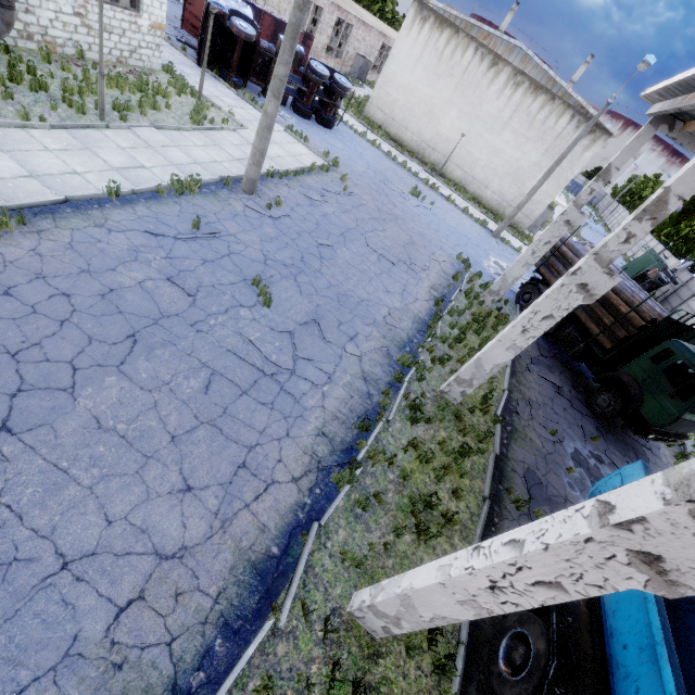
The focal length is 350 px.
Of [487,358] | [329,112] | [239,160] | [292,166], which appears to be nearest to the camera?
[487,358]

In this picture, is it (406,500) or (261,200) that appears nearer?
(406,500)

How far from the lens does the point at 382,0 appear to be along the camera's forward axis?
6512cm

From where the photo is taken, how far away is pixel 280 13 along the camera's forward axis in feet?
95.5

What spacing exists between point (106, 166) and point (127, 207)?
189 cm

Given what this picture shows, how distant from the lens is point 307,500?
20.4 feet

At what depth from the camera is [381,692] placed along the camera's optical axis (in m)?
4.92

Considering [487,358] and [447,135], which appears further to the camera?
[447,135]

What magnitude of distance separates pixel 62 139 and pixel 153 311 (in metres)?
6.62

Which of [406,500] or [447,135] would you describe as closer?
[406,500]

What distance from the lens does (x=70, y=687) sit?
3.72 meters

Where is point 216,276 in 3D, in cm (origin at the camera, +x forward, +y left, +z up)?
(885, 333, 181)

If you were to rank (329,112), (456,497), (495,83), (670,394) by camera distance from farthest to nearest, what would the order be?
1. (495,83)
2. (329,112)
3. (670,394)
4. (456,497)

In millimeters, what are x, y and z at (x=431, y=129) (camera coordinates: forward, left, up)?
(27219, -6592, 17054)

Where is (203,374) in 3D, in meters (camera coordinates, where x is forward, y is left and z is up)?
(6.88, 2.85, -0.53)

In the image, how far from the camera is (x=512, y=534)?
338 centimetres

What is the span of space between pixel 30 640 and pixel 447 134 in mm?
32355

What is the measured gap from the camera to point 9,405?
5.09 m

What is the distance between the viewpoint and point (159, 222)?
29.8ft

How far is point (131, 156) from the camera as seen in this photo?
412 inches

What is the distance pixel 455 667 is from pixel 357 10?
180ft

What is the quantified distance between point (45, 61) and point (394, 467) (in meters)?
17.1

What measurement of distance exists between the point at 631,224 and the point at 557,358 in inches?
396
